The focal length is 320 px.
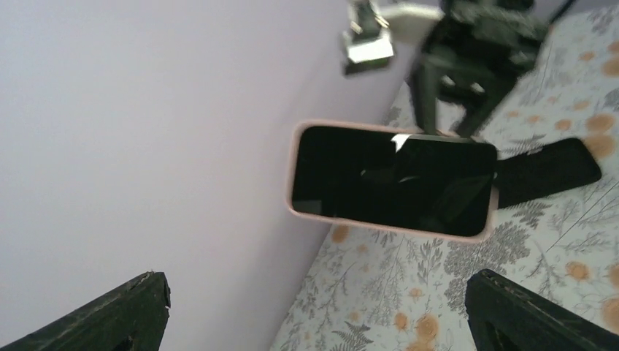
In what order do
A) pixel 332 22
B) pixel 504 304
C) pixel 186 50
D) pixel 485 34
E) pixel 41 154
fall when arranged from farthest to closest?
pixel 332 22 → pixel 186 50 → pixel 41 154 → pixel 485 34 → pixel 504 304

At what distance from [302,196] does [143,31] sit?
1.131 feet

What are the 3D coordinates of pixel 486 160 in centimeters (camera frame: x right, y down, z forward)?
(12.4, -1.0, 22.1)

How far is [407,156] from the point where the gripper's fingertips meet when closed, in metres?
0.157

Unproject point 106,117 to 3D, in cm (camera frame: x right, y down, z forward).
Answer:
(-25.7, -7.2, 39.5)

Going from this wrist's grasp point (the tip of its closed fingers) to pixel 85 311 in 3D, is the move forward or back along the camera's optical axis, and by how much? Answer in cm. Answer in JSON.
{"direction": "back", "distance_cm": 2.8}

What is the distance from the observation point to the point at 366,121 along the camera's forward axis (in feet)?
2.316

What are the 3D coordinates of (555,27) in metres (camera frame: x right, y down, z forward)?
(0.446, -0.268, 0.570)

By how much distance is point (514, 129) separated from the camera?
505 millimetres

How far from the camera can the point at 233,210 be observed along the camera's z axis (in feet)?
1.698

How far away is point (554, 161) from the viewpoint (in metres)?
0.430

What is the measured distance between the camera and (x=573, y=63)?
0.503m

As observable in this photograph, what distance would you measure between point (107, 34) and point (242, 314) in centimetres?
46.2

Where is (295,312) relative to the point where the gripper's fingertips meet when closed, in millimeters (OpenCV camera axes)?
(-29, 219, 484)

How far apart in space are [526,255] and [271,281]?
1.312 ft

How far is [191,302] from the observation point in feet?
1.585

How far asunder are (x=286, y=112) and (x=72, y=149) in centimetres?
32.0

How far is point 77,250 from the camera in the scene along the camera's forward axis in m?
0.386

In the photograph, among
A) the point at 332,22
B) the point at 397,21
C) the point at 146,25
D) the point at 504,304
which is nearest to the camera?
the point at 504,304

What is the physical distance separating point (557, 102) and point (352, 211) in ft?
1.479

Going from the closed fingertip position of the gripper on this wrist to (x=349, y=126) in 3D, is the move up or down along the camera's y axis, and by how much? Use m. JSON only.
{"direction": "up", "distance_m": 0.069}

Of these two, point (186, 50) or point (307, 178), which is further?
point (186, 50)

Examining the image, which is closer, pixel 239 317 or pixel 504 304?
pixel 504 304

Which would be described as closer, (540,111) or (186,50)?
(186,50)

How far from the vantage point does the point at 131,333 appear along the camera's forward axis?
0.260 feet

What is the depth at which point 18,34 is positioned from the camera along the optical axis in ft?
1.118

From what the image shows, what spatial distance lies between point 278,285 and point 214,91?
1.182 feet
